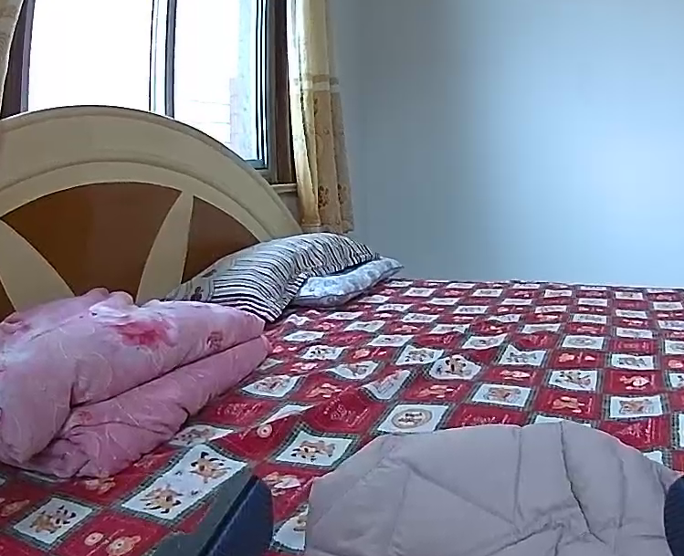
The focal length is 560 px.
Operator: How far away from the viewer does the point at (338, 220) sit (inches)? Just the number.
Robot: 83.0
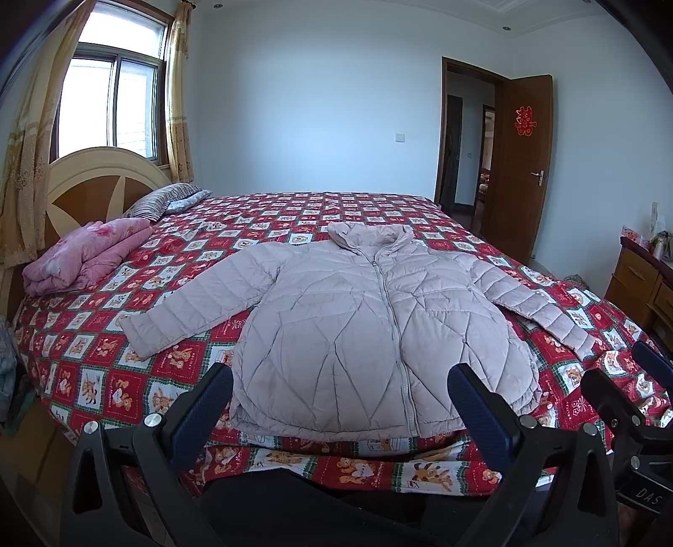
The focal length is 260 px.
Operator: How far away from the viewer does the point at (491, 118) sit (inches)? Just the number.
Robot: 125.9
